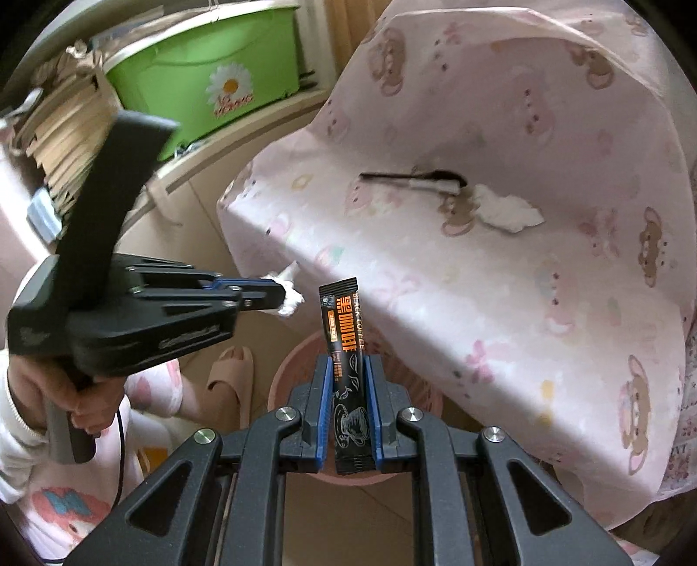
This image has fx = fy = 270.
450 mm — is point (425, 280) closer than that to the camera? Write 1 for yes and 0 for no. 1
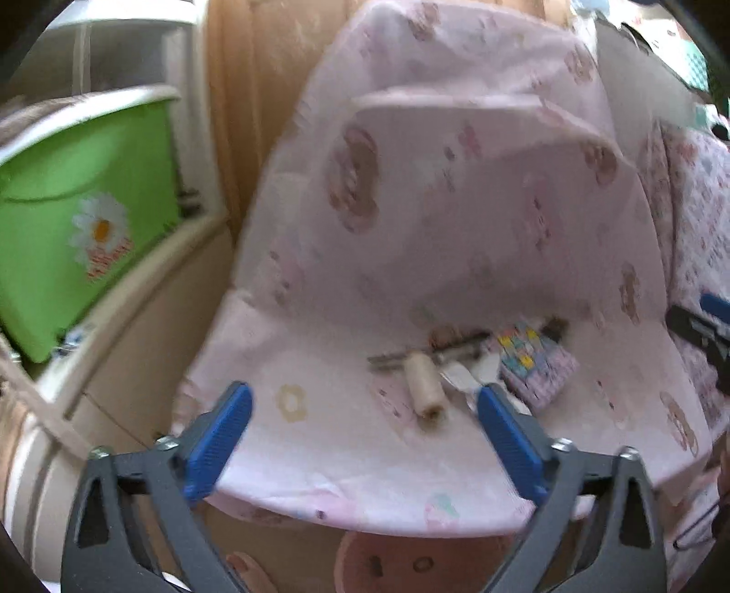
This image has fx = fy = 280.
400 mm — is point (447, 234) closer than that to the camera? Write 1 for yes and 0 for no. 1
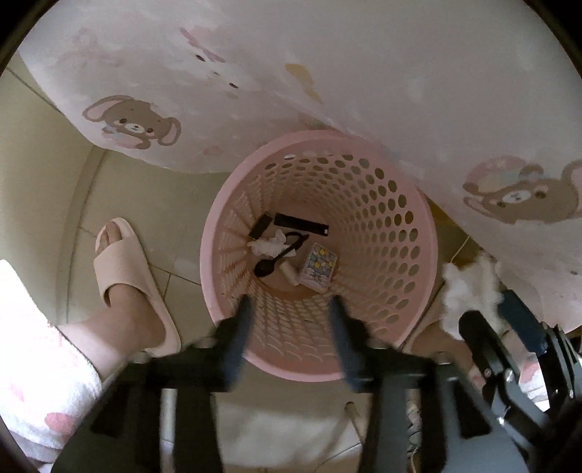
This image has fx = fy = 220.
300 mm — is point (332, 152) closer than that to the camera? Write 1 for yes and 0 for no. 1
